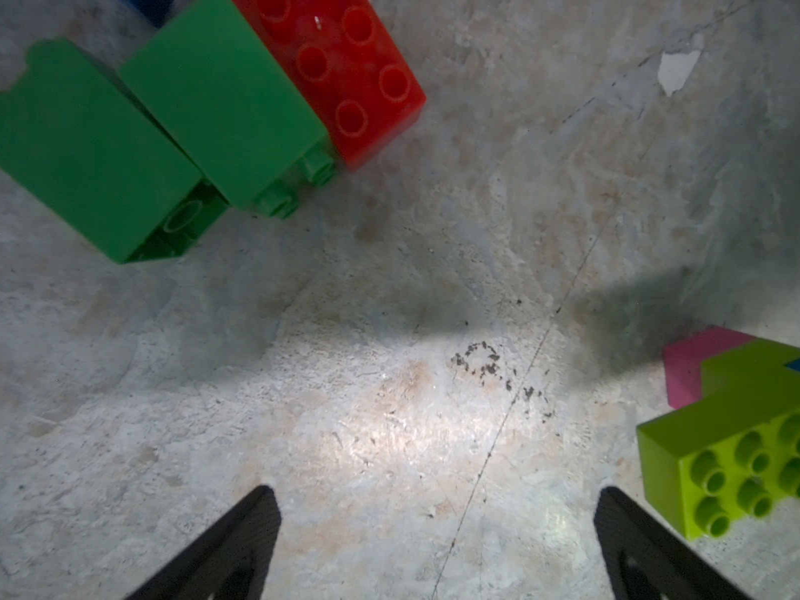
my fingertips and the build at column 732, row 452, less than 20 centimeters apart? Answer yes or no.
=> Yes.
